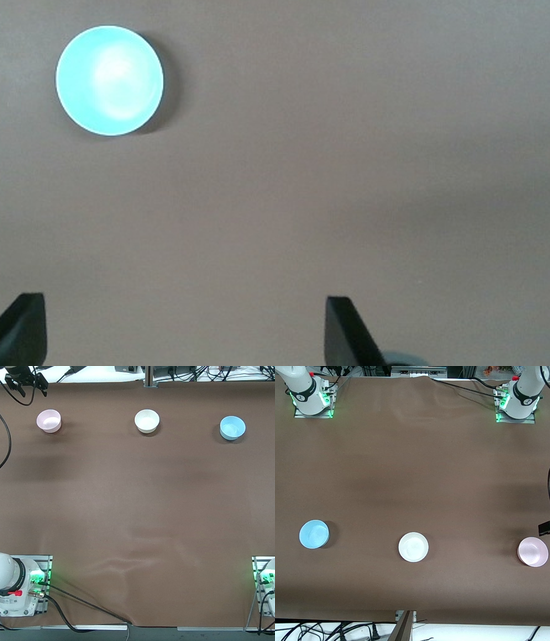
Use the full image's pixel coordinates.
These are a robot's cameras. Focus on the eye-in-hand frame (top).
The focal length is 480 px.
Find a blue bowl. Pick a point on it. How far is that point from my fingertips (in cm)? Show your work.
Where the fingertips would meet: at (190, 307), depth: about 16.4 cm
Blue bowl: at (109, 80), depth: about 56.1 cm
Ahead = object depth - fingertip depth = 56.1 - 16.4 = 39.7 cm
Right of the fingertips: about -12.1 cm
Down from the fingertips: about -12.2 cm
Total distance = sqrt(ahead^2 + right^2 + down^2) = sqrt(39.7^2 + (-12.1)^2 + (-12.2)^2) = 43.3 cm
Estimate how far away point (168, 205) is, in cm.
58.1
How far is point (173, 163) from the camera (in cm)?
57.5
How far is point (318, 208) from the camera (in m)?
0.570
